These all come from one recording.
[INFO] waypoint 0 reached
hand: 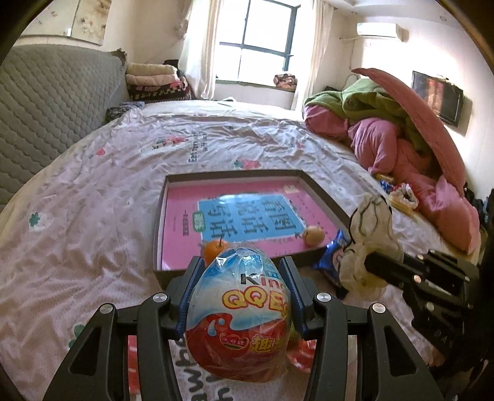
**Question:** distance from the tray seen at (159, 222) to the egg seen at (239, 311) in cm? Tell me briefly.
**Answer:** roughly 23.2 centimeters

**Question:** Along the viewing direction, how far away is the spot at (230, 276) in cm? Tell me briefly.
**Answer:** Close to 8.1 centimeters.

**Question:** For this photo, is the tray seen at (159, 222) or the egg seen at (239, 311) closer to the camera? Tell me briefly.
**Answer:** The nearer one is the egg.

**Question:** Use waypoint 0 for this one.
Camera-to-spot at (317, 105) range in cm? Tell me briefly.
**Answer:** About 91.9 centimeters.

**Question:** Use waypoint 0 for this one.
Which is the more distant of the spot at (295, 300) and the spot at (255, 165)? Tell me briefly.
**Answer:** The spot at (255, 165) lies farther out.

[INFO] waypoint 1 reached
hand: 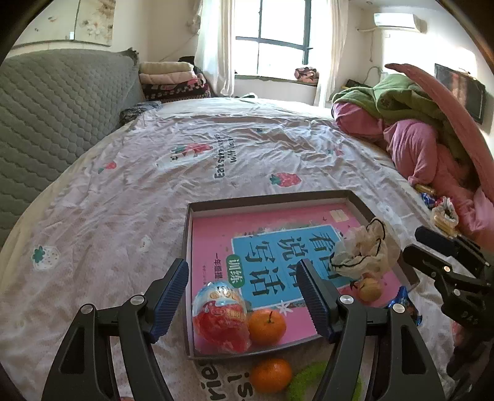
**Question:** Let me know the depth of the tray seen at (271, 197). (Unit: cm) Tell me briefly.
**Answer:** The depth is 31.9 centimeters.

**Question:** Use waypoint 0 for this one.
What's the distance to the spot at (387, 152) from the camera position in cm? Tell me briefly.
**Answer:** About 53.8 centimeters from the camera.

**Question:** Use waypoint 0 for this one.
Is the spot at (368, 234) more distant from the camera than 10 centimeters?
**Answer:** yep

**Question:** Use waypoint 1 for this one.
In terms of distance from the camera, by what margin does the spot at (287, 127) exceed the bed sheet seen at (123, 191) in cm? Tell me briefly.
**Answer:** Around 37.5 centimeters deeper.

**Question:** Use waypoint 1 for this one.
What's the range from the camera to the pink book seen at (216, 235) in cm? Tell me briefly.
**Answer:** 28.5 centimeters, roughly.

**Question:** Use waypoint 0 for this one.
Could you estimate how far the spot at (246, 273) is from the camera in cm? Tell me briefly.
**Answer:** The spot at (246, 273) sits about 8.3 centimeters away.

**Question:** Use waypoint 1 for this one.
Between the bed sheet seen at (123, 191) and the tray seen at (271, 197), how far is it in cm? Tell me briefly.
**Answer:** About 30.4 centimeters.

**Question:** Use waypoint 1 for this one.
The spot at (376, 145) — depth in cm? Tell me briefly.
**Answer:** I'd say 71.9 centimeters.

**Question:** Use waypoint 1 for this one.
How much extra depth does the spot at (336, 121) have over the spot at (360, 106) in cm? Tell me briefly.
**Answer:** Roughly 11.1 centimeters.

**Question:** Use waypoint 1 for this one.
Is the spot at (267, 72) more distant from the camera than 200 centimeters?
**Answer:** yep

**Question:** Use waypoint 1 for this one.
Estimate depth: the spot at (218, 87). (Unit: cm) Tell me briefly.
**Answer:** The depth is 204.9 centimeters.

